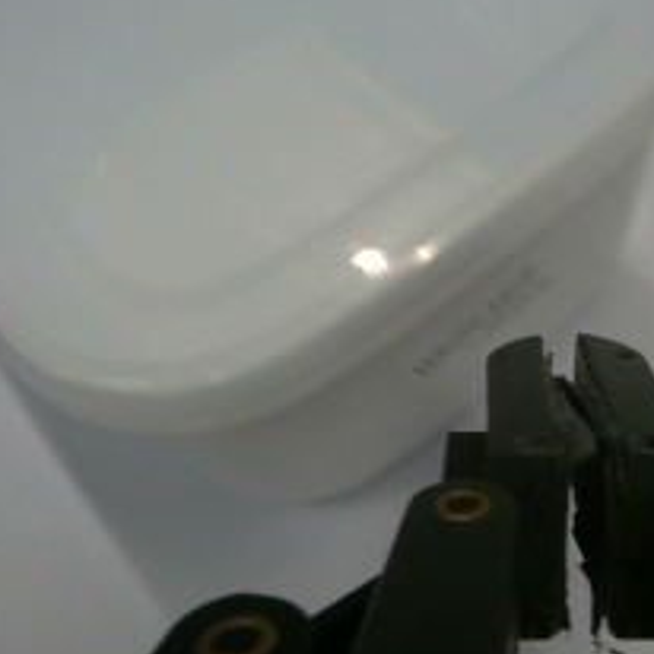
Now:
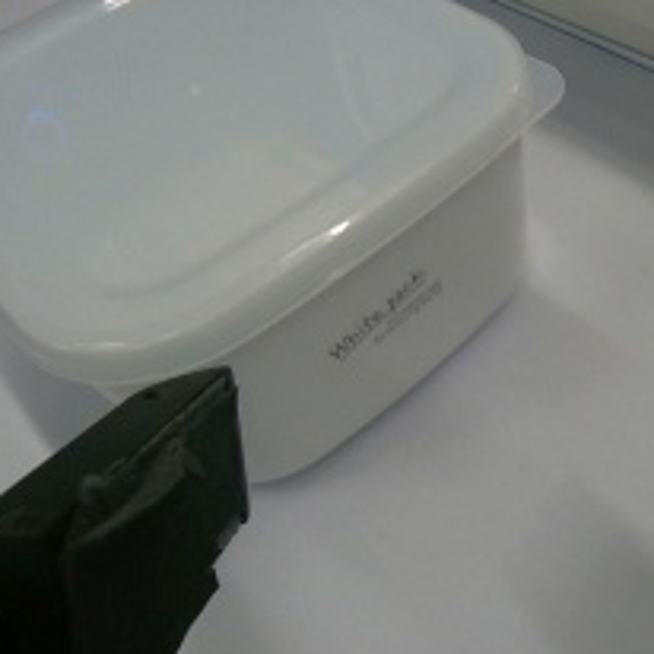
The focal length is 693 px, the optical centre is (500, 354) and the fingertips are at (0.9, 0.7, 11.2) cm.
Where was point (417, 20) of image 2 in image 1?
out of view
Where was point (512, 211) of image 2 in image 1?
[636, 185]
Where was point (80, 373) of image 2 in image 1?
[90, 412]
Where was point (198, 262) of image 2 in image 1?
[254, 263]
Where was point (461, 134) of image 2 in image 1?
[616, 99]
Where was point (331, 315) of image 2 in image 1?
[427, 329]
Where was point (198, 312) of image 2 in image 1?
[260, 344]
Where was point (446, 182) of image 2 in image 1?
[590, 165]
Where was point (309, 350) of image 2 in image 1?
[394, 370]
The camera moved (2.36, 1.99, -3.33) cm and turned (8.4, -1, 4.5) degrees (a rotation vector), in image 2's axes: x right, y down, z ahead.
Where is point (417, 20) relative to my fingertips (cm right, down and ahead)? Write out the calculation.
In image 1: out of view, so can't triangulate
Estimated depth: about 15.8 cm
Right of the camera = (x - centre x) * depth / focal length = (417 - 500) * 15.8 / 693 = -1.9 cm
Down from the camera = (y - centre y) * depth / focal length = (20 - 354) * 15.8 / 693 = -7.6 cm
From the fingertips = (right, down, depth) - fingertips = (-1.9, -7.6, 15.8) - (0.9, 0.7, 11.2) = (-2.8, -8.3, 4.6) cm
Between the fingers? no
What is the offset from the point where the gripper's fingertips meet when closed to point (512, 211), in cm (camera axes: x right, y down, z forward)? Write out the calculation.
In image 1: (636, 185)
Lens distortion: small
Corrected for the turn = (636, 185) rotated by (-8.4, 1, -4.5) degrees = (636, 279)
Disparity in x = 636 - 512 = 124 px
Pixels from centre = 636 - 500 = 136 px
Depth = (focal length * move right - pixels from centre * move ahead) / disparity = (693 * 2.36 - 136 * (-3.33)) / 124 = (1635.48 - (-452.88)) / 124 = 2088.36 / 124 = 16.8 cm
Right of the camera = (x - centre x) * depth / focal length = (512 - 500) * 16.8 / 693 = 0.3 cm
Down from the camera = (y - centre y) * depth / focal length = (211 - 354) * 16.8 / 693 = -3.5 cm
From the fingertips = (right, down, depth) - fingertips = (0.3, -3.5, 16.8) - (0.9, 0.7, 11.2) = (-0.6, -4.2, 5.6) cm
Between the fingers? no
